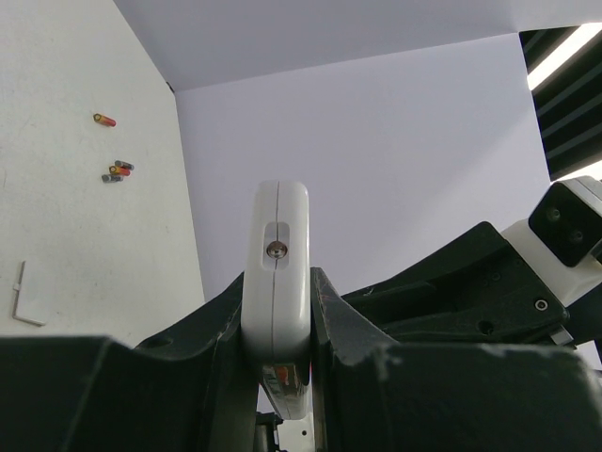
What is the distance between the camera and the spot at (275, 385)? Tell me briefly.
It's roughly 10.8 cm from the lens.

How do the spot at (205, 79) and the spot at (75, 224) compare, which is closer to the camera? Tell me briefly.
The nearer one is the spot at (75, 224).

Depth reading at the spot at (540, 301)? Tell me briefly.
Close to 20.0 cm.

what depth is the spot at (592, 322) at
Tell me briefly.
Around 23.8 cm.

Find the distance between the spot at (396, 346) and the spot at (382, 65). Tell me briefly.
About 105.0 cm, straight-line.

